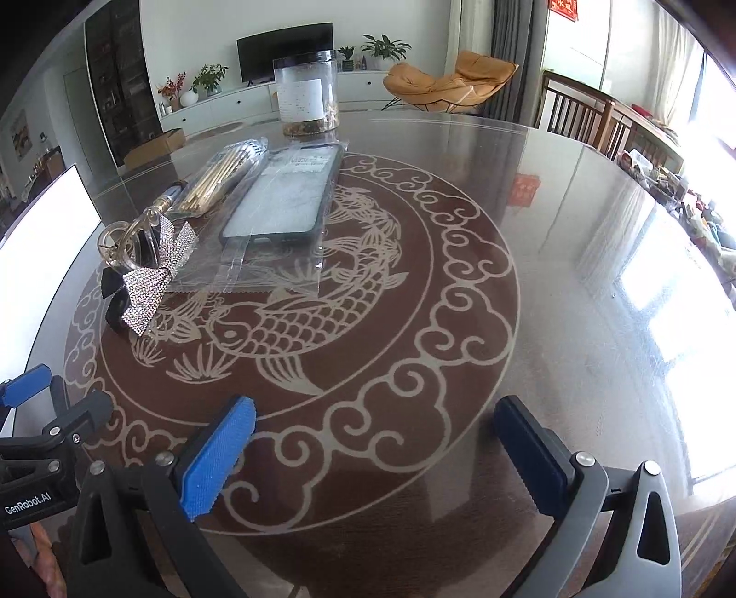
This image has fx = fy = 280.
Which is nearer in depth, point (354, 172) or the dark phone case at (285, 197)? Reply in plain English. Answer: The dark phone case at (285, 197) is in front.
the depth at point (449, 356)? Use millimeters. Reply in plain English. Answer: Looks like 129 mm.
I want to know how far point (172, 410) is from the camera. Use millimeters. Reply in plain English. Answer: It's 110 mm away.
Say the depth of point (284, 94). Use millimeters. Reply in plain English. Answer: 271 mm.
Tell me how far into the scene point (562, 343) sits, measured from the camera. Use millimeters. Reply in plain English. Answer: Point (562, 343) sits about 132 mm away.
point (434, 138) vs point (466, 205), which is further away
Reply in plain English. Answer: The farther one is point (434, 138).
